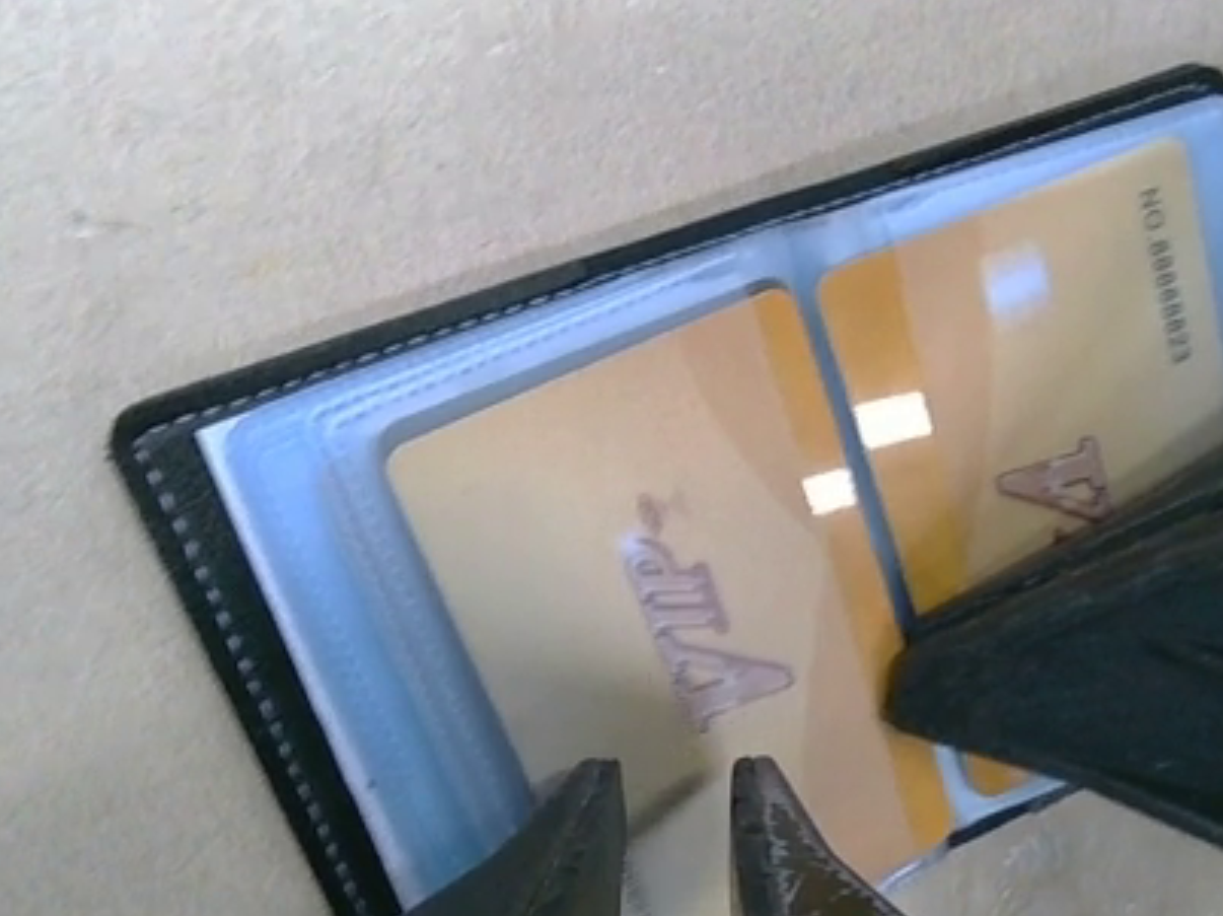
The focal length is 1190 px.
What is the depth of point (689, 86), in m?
0.150
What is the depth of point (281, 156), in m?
0.134
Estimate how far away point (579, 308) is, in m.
0.143
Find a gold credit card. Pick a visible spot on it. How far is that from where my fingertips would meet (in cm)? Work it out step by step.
Where the fingertips would meet: pixel (673, 784), depth ≈ 14.8 cm
Gold credit card: pixel (640, 531), depth ≈ 14.9 cm
Ahead = object depth - fingertip depth = 14.9 - 14.8 = 0.1 cm
Right of the fingertips ≈ -0.4 cm
Down from the fingertips ≈ -3.2 cm
Total distance = √(ahead² + right² + down²) = √(0.1² + (-0.4)² + (-3.2)²) = 3.2 cm
